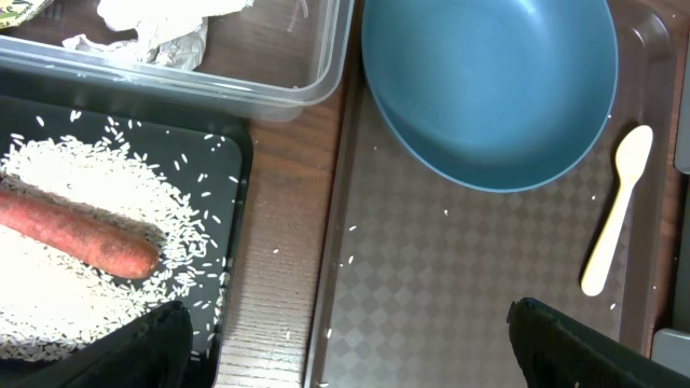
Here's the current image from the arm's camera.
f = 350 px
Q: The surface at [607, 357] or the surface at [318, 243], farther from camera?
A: the surface at [318, 243]
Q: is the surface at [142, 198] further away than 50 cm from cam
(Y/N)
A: N
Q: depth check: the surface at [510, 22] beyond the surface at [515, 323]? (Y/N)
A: Y
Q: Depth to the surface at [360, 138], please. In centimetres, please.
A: 27.3 cm
